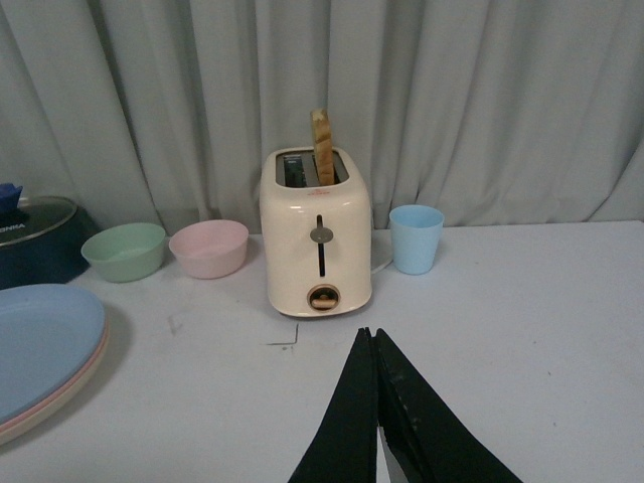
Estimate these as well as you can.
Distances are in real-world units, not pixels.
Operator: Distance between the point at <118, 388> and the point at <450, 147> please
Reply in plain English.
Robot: That's roughly 53.9 centimeters.
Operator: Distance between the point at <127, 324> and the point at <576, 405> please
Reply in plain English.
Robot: That's roughly 51.8 centimeters.
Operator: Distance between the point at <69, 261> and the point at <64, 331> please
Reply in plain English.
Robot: That's roughly 14.8 centimeters.
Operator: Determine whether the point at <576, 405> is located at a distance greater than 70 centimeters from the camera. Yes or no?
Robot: No.
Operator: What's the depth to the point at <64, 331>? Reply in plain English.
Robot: The point at <64, 331> sits about 48.3 centimeters away.
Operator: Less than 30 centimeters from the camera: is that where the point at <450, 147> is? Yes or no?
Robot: No.
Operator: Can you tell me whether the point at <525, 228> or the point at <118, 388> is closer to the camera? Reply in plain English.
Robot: The point at <118, 388> is the nearer one.
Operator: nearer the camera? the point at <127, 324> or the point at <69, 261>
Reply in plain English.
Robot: The point at <127, 324>, I think.
